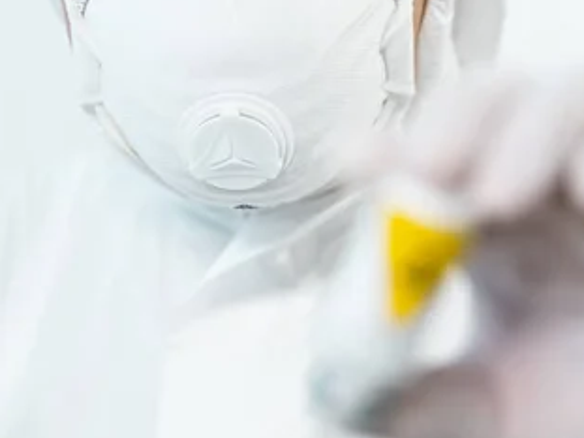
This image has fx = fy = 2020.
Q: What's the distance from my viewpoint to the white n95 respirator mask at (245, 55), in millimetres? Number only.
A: 692
